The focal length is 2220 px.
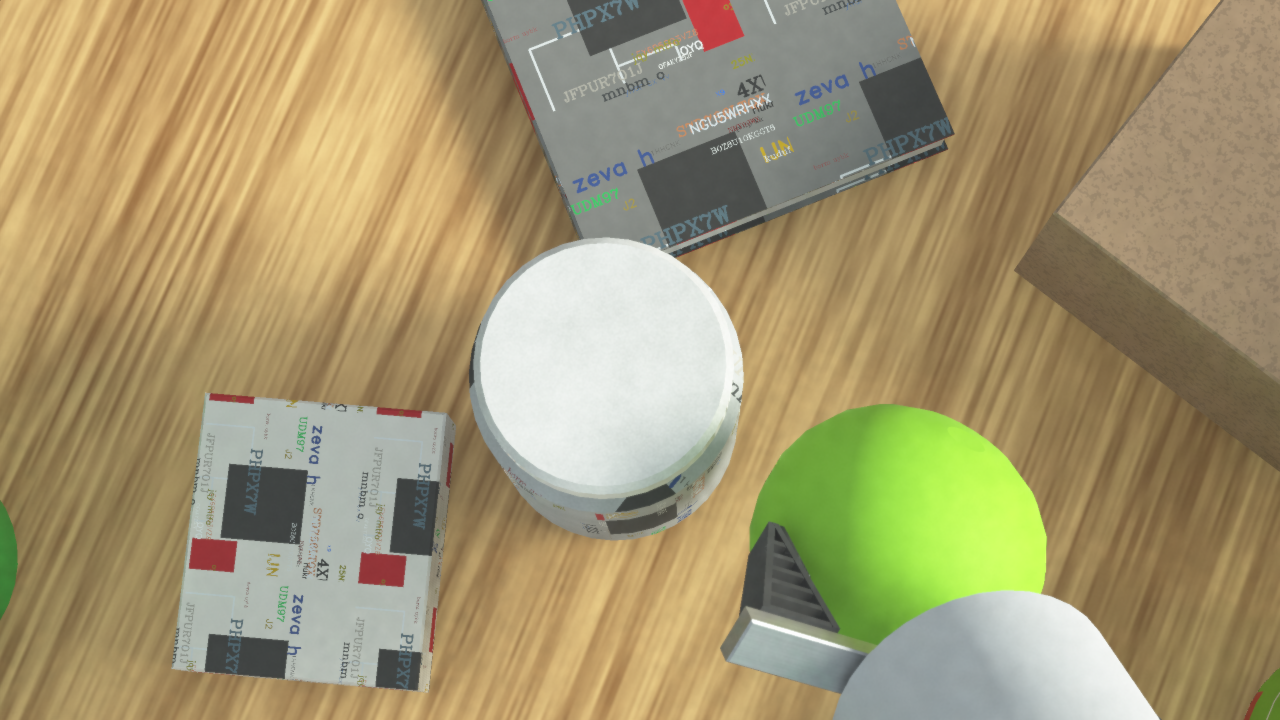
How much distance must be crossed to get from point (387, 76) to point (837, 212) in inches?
5.95

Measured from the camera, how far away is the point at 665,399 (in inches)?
22.96

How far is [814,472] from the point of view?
1.798 feet

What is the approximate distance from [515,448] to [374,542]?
0.095 meters

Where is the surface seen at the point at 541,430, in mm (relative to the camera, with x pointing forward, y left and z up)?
(583, 26, -19)

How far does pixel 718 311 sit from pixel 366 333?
15.5 centimetres

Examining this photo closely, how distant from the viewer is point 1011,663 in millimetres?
482

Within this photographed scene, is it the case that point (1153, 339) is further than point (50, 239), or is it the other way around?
point (50, 239)

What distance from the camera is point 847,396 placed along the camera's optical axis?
69.3 cm

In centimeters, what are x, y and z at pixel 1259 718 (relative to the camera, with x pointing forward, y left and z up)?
(65.0, -18.2, -10.5)

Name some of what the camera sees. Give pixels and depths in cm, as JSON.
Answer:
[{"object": "jar", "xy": [608, 387], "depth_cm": 58.4}]

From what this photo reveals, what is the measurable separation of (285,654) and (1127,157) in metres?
0.283

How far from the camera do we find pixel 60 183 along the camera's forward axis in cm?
71.0

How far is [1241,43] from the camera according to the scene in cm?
62.9

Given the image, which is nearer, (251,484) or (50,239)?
(251,484)

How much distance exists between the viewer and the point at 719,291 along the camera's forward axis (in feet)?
2.295

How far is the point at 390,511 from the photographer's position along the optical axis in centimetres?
66.1
